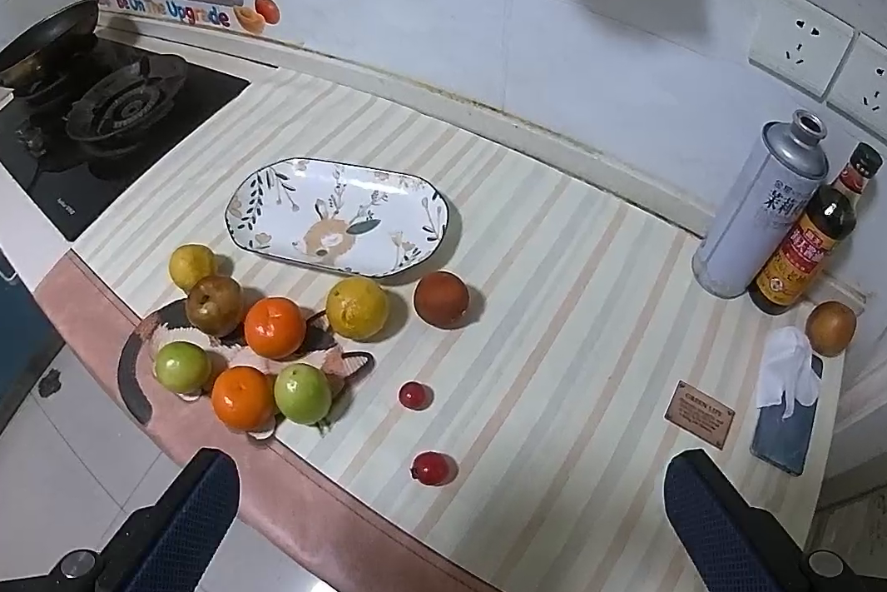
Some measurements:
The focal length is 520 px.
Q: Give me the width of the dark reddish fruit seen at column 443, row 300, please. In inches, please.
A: about 2.2 inches
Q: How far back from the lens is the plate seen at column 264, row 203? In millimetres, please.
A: about 620 millimetres
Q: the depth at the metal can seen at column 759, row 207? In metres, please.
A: about 0.439 metres
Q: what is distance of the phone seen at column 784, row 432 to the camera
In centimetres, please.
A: about 45.9 centimetres
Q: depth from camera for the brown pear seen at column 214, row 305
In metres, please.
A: about 0.490 metres
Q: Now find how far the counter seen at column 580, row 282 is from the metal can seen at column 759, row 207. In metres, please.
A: about 0.217 metres
